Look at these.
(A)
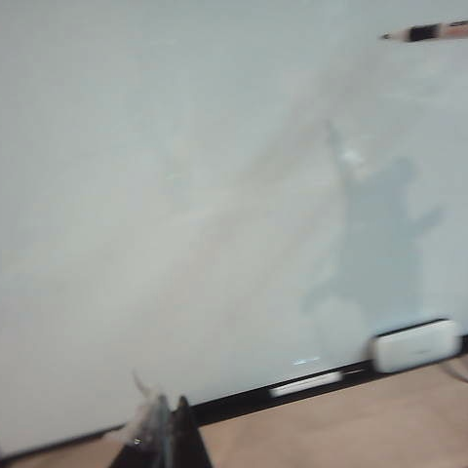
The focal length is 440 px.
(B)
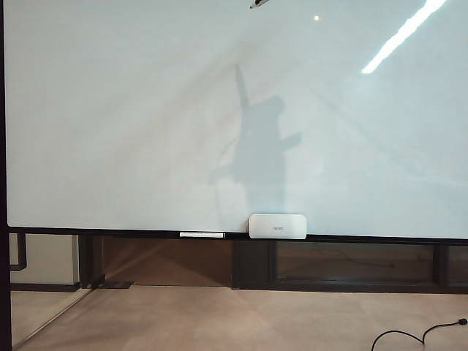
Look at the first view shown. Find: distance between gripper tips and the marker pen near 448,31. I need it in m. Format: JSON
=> {"answer_m": 0.405}
